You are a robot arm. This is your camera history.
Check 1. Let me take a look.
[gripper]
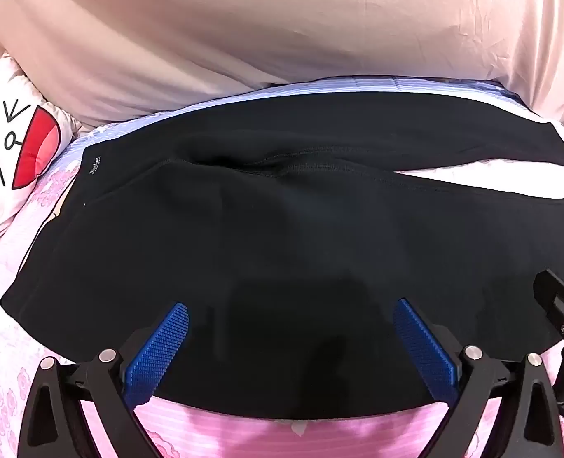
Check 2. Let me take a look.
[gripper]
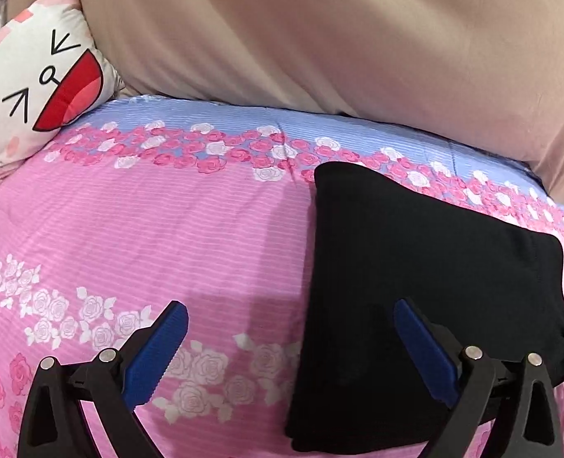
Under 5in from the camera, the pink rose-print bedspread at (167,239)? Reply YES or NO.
NO.

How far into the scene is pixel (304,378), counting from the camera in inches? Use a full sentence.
Measured from the camera, pixel (304,378) is 5.0in away.

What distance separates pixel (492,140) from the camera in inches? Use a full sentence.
Pixel (492,140) sits 12.8in from the camera.

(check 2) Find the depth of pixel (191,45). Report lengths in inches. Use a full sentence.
Pixel (191,45) is at a depth of 12.1in.

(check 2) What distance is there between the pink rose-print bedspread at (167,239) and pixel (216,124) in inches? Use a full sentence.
distance from the pink rose-print bedspread at (167,239) to pixel (216,124) is roughly 9.1in

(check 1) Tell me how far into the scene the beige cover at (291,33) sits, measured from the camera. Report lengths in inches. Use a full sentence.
The distance from the camera to the beige cover at (291,33) is 10.1in.

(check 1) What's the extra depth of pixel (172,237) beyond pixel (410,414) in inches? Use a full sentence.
Compared with pixel (410,414), pixel (172,237) is farther from the lens by 3.8in.

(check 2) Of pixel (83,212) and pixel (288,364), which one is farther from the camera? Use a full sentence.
Of the pair pixel (288,364) and pixel (83,212), the one farther out is pixel (83,212).

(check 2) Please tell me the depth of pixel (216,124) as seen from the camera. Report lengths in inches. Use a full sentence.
The depth of pixel (216,124) is 14.2in.

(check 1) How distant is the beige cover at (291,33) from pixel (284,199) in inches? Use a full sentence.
As the crow flies, pixel (284,199) to the beige cover at (291,33) is 9.3in.

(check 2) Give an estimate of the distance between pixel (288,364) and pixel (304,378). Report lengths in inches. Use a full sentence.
Measured in 3D, the distance from pixel (288,364) to pixel (304,378) is 0.8in.

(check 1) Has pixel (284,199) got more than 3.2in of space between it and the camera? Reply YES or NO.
YES.

